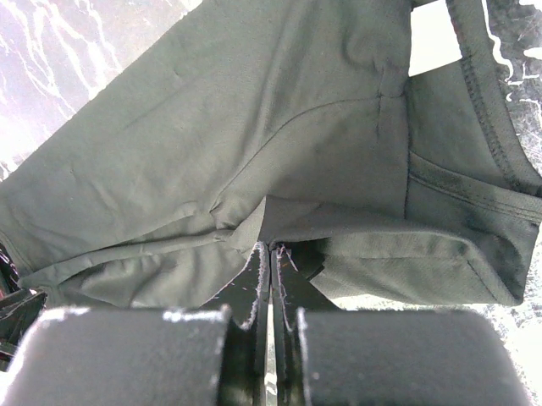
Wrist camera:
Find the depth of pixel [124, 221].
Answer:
13.4 in, roughly.
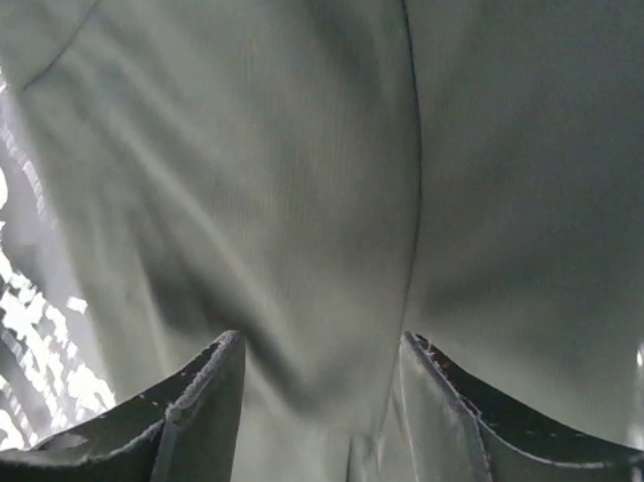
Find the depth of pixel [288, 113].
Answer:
6.3 in, roughly.
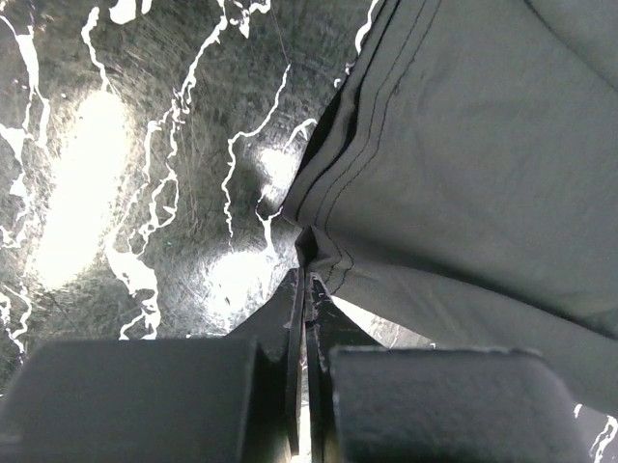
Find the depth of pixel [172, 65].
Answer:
6.0 in, roughly.
